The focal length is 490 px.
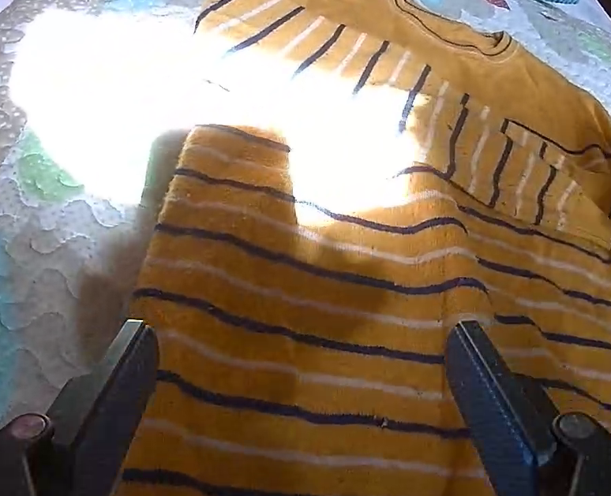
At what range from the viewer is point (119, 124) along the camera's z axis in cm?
27.9

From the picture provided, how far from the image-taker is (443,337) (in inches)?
9.71

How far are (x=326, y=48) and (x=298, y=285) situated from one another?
21.0 centimetres

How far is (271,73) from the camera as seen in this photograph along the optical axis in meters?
0.342

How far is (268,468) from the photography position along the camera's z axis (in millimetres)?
188

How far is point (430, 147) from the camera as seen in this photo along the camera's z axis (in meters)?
0.313

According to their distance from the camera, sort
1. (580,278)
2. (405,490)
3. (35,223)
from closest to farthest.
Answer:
(405,490)
(35,223)
(580,278)

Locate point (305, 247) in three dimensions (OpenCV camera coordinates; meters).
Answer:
(0.000, 0.000, 0.261)

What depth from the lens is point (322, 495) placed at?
0.186 metres

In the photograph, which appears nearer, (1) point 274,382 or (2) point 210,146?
(1) point 274,382

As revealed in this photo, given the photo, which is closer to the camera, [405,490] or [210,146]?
[405,490]

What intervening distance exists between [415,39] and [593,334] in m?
0.301

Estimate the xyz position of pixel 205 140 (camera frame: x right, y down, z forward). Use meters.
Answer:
(-0.061, -0.064, 0.284)

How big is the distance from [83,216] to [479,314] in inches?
8.40

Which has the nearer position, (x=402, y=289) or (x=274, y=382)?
(x=274, y=382)

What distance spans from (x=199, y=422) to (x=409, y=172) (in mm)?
200

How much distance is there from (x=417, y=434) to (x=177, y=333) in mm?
119

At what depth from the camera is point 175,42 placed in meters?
0.335

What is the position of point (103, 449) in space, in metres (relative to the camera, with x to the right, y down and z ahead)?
(-0.038, 0.039, 0.081)

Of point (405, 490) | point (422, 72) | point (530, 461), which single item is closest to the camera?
point (530, 461)

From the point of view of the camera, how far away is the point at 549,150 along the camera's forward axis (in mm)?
382

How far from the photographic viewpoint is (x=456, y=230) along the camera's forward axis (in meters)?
0.267

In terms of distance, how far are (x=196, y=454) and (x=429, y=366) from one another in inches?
4.88
